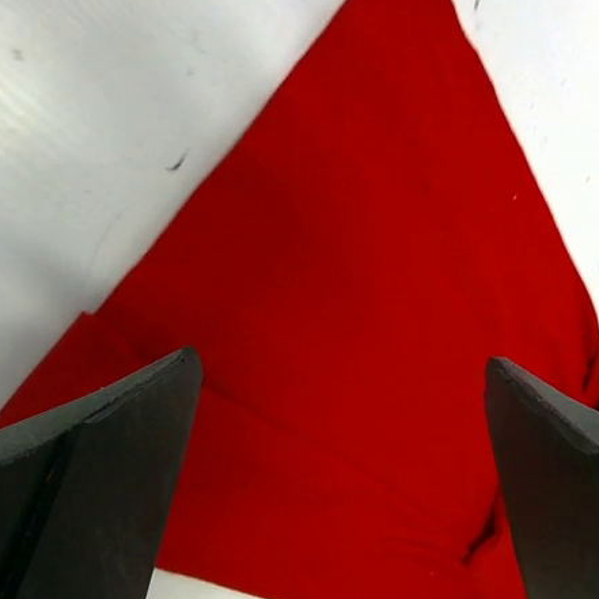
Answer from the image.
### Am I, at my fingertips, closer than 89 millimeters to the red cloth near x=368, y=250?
No

